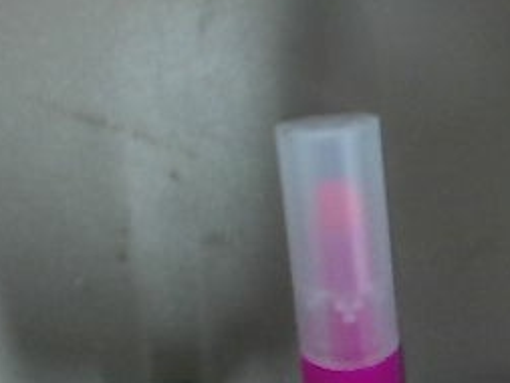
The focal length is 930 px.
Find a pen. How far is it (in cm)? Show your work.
Position in the image: (331, 158)
Edge pixels: (301, 354), (399, 345)
Size in pixels = √((399 − 301)² + (354 − 345)²) = 98 px
True size ≈ 1.5 cm
Depth = focal length × true size / size in pixels = 930 × 1.5 / 98 = 14.2 cm
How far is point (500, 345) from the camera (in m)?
0.147
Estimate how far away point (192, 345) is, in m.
0.151
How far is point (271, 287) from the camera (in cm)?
14.9
